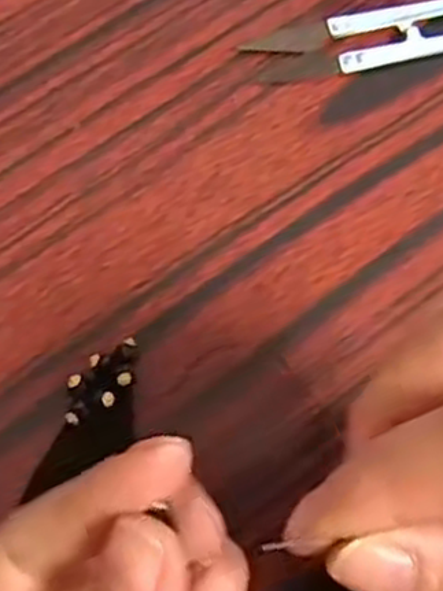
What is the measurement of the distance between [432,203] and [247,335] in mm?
81

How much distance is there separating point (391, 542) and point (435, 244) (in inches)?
6.29

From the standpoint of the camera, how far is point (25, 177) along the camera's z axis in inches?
12.52

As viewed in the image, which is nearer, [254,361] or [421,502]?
[421,502]

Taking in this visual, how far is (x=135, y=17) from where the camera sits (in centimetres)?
33.5

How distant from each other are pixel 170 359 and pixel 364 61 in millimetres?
129

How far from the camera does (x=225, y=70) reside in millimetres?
330

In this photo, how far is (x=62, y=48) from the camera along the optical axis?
0.33 metres

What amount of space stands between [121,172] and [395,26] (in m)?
0.12

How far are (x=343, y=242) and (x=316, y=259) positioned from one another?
0.01m

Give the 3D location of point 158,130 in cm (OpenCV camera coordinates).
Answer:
(-2.2, -5.8, 32.4)

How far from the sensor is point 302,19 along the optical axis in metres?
0.34

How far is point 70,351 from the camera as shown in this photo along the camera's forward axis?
0.989 feet

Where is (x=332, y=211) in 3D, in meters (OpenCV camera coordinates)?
(0.039, -0.029, 0.320)

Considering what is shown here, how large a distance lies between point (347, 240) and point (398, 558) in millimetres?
155

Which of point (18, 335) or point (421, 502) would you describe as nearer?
point (421, 502)

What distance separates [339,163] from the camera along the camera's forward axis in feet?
1.06

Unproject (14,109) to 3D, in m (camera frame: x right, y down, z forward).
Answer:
(-0.073, -0.066, 0.324)

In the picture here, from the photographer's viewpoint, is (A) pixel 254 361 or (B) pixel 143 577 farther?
(A) pixel 254 361

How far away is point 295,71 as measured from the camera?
0.33 metres

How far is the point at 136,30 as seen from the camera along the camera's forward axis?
1.093ft
